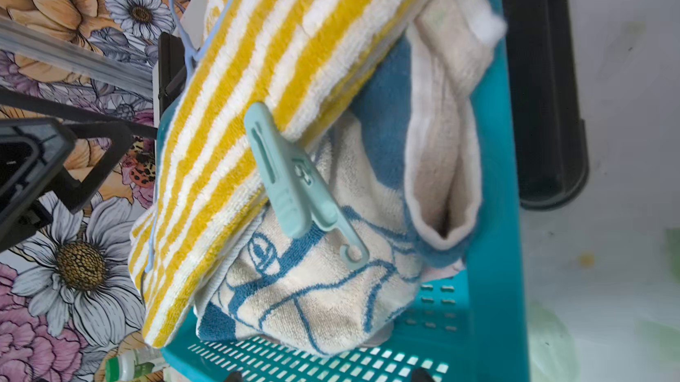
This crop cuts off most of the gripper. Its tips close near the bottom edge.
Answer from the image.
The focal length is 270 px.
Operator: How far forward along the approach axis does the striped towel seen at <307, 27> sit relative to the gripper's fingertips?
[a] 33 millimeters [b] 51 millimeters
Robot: [b]
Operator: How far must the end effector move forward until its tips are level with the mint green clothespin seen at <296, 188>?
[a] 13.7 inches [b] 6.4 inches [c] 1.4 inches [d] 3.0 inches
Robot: [c]
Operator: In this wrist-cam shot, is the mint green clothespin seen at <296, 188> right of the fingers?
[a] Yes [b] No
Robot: [b]
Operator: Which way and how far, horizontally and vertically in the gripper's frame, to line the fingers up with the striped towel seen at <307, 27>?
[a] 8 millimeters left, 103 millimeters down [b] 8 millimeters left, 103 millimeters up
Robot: [b]
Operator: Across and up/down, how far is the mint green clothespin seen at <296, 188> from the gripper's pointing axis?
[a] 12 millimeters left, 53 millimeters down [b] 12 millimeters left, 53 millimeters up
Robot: [b]
